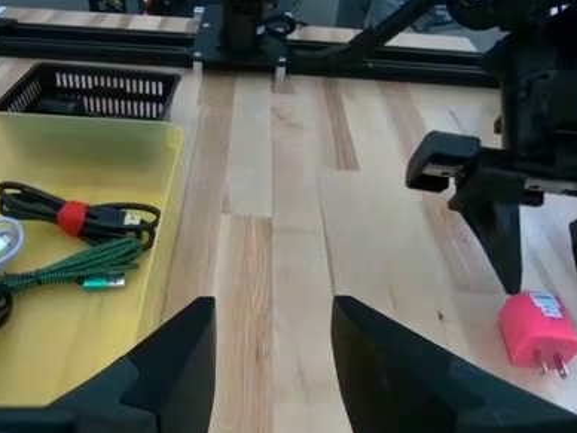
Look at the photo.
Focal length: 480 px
For pointing straight at the charger at column 540, row 335, is the needed shift up or down in the camera frame? down
Is the gripper more to the left than the charger at column 540, row 335 is? Answer yes or no. Yes
how far forward must the claw go to be level with the charger at column 540, row 335
Measure in mm. Leave out the unit. 162
